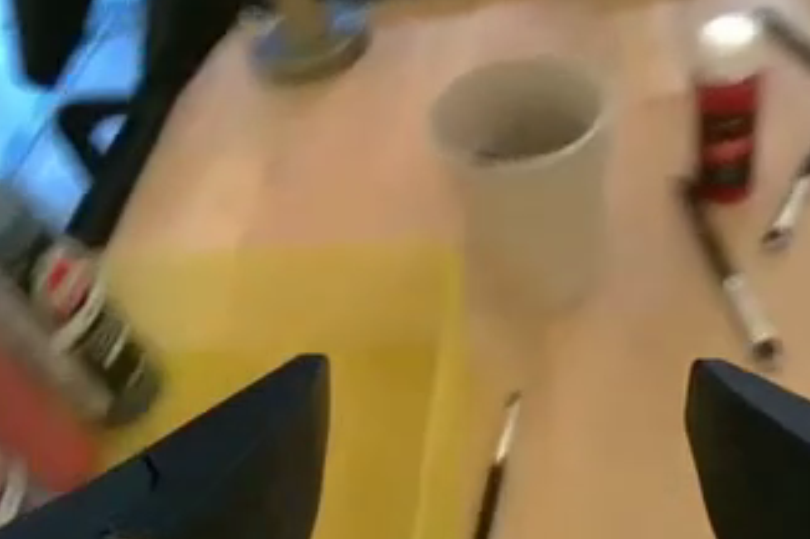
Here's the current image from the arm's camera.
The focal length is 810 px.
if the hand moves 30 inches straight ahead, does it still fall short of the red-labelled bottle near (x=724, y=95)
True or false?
false
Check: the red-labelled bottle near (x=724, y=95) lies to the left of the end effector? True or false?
false
